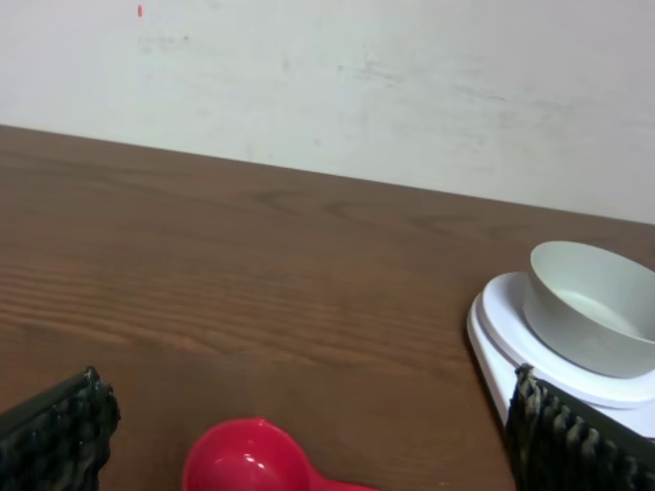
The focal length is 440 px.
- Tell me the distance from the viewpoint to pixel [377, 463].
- 266 millimeters.
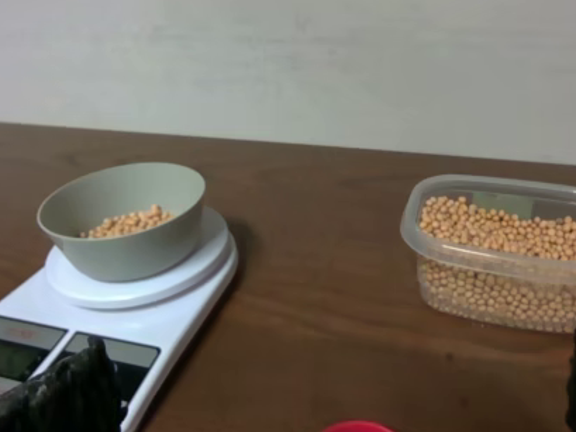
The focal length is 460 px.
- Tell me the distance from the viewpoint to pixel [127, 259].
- 325 millimeters.
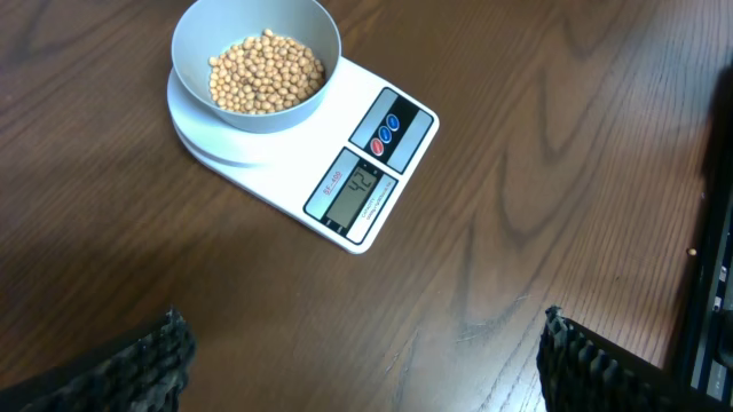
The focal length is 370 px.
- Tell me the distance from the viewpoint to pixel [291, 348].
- 284 millimeters.
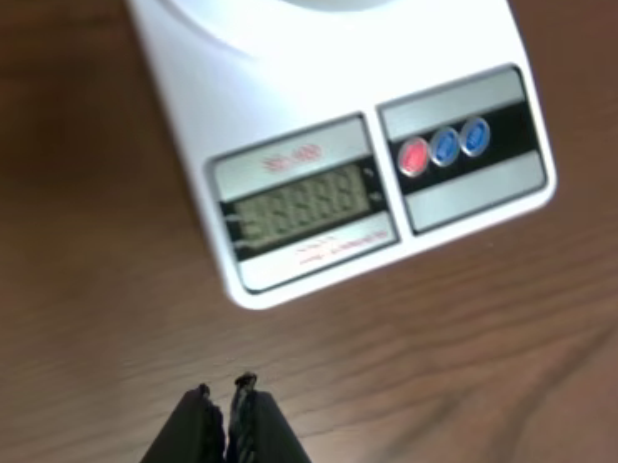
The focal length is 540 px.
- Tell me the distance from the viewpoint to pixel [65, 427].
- 203 millimeters.
